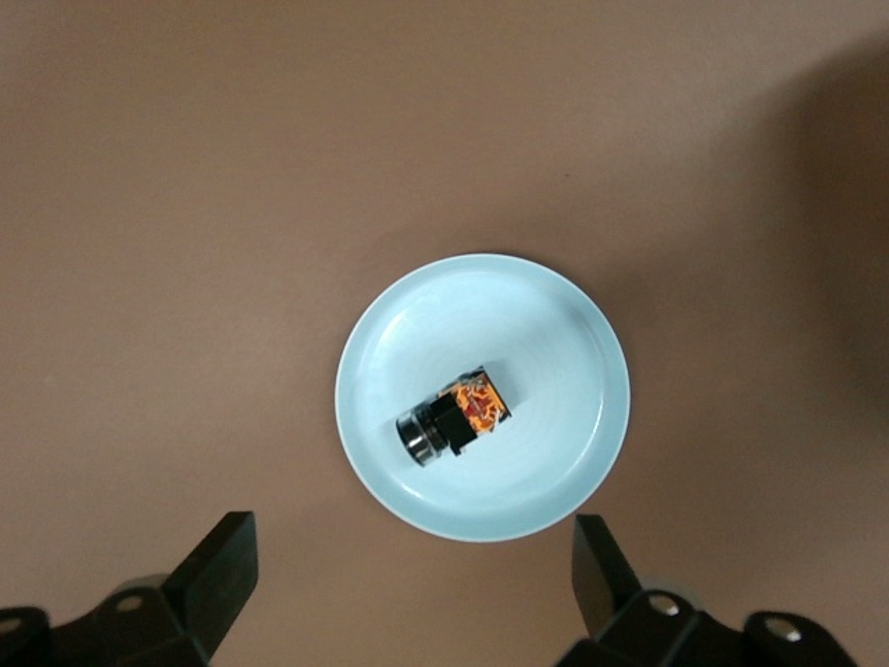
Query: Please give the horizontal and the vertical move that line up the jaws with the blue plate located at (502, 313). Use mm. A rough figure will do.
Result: right by 44 millimetres, up by 63 millimetres
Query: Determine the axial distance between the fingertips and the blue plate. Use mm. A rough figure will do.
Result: 184 millimetres
